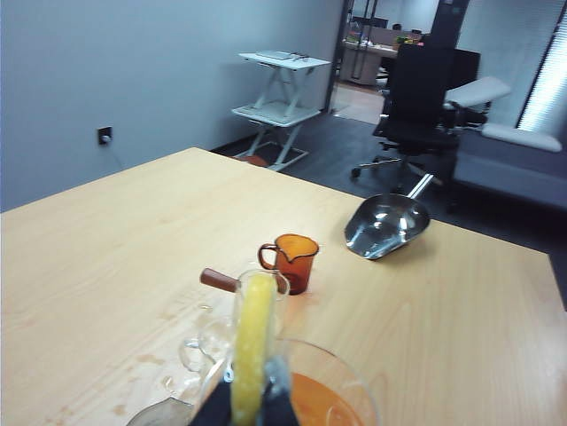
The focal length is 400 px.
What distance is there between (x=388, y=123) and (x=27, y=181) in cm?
226.4

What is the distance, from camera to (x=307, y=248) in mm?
518

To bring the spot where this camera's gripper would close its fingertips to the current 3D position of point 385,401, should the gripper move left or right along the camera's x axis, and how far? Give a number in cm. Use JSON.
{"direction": "right", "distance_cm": 10.2}

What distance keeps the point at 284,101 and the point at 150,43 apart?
1.376m

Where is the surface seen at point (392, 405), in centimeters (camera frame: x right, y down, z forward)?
(9.9, 18.6, 39.5)

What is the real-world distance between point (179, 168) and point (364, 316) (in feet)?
1.751

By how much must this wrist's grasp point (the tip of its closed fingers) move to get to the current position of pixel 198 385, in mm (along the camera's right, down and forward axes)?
(-77, 122, 283)

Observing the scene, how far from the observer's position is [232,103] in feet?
9.969

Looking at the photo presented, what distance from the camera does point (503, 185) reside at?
99.48 inches

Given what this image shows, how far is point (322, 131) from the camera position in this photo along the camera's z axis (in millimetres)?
4148

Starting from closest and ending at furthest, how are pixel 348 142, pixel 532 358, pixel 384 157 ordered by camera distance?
pixel 532 358
pixel 384 157
pixel 348 142

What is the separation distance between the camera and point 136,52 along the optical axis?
7.014 feet

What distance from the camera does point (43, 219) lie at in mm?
600

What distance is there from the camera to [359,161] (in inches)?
136.09

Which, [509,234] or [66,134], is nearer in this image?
[66,134]

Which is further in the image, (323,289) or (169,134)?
(169,134)

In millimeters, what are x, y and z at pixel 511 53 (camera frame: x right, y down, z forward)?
(2031, -1476, 3722)

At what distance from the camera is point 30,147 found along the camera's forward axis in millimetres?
1783

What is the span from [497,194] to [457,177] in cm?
25.2

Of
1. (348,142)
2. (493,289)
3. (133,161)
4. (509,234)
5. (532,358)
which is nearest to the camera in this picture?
(532,358)

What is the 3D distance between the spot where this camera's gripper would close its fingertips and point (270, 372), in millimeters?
8

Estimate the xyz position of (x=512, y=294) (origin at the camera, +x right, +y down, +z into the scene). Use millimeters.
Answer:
(332, 120, 606)

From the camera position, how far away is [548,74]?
3.548 metres

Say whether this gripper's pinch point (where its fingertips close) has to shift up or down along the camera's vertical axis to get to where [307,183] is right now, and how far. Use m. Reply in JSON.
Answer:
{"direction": "up", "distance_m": 0.106}

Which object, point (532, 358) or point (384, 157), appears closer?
point (532, 358)

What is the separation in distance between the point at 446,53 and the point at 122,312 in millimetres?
2914

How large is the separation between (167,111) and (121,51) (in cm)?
47.8
